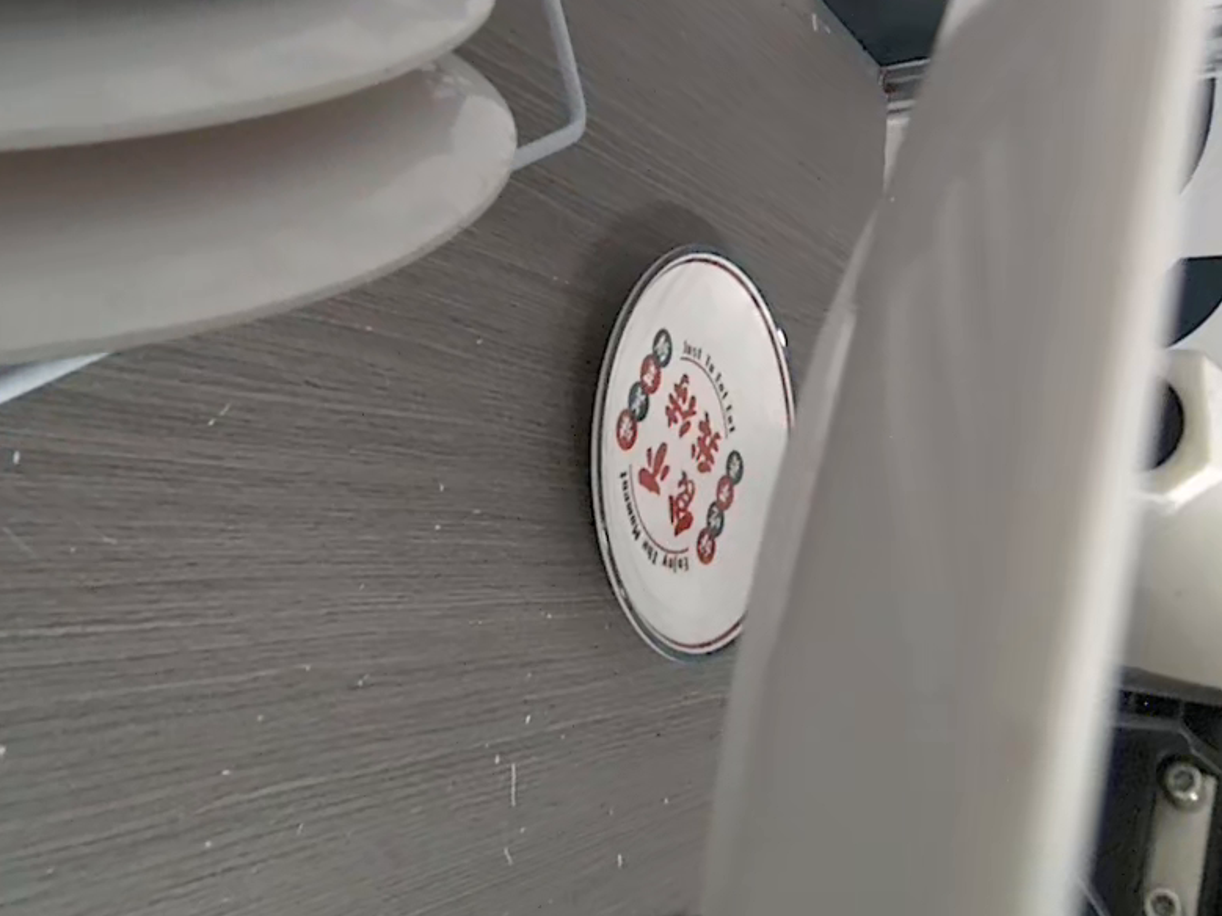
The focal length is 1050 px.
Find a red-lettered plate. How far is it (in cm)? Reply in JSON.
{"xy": [689, 432], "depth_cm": 53.1}
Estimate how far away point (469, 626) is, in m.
0.422
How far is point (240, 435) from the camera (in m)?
0.331
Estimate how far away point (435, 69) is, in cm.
18.9
